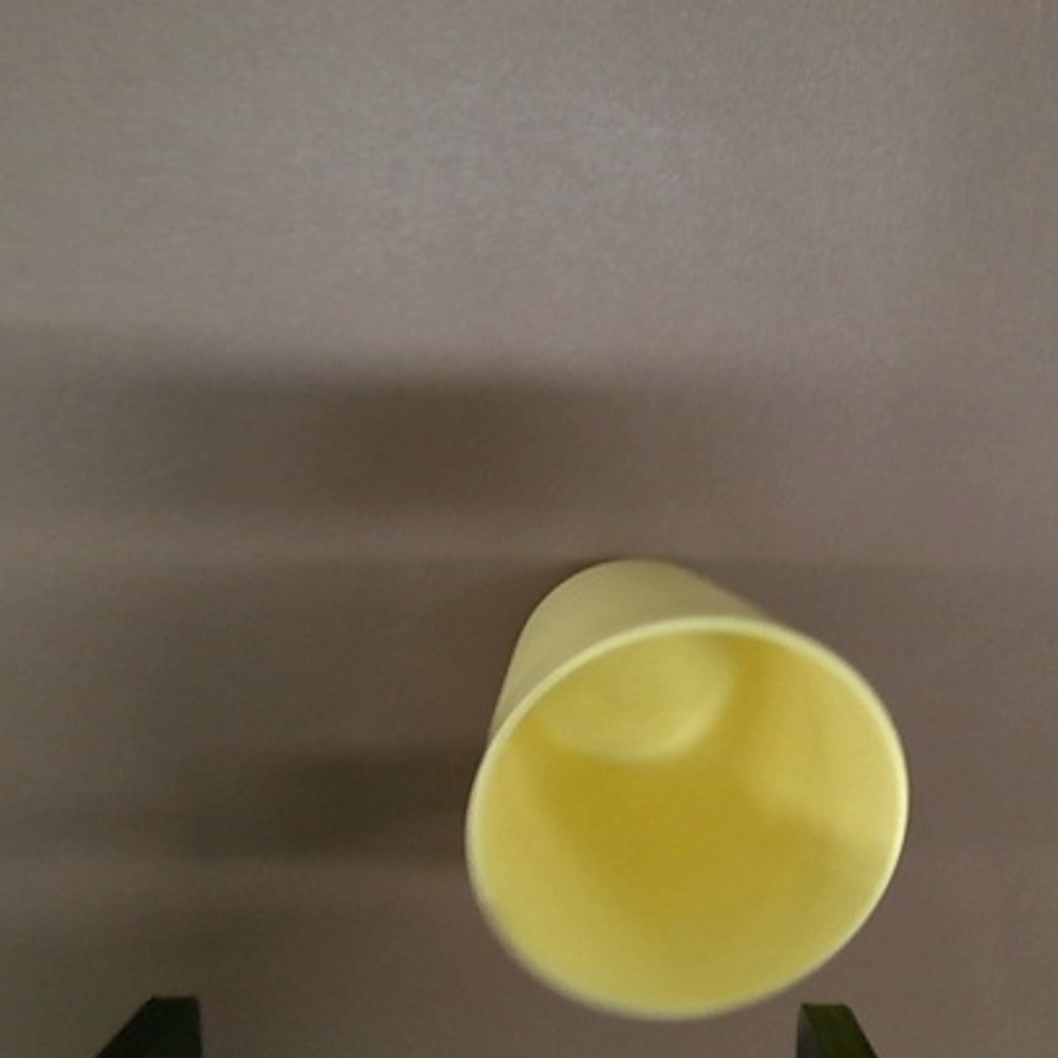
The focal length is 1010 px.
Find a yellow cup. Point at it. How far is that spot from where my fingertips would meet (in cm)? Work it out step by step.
Where the fingertips would meet: at (505, 1018), depth ≈ 16.4 cm
Yellow cup: at (691, 801), depth ≈ 24.2 cm
Forward = object depth - fingertip depth = 24.2 - 16.4 = 7.8 cm
Right of the fingertips ≈ 4.0 cm
Down from the fingertips ≈ -2.3 cm
Straight-line distance = √(forward² + right² + down²) = √(7.8² + 4.0² + (-2.3)²) = 9.1 cm
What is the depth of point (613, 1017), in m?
0.285
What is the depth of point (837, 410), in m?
0.235
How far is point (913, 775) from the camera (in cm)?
26.8
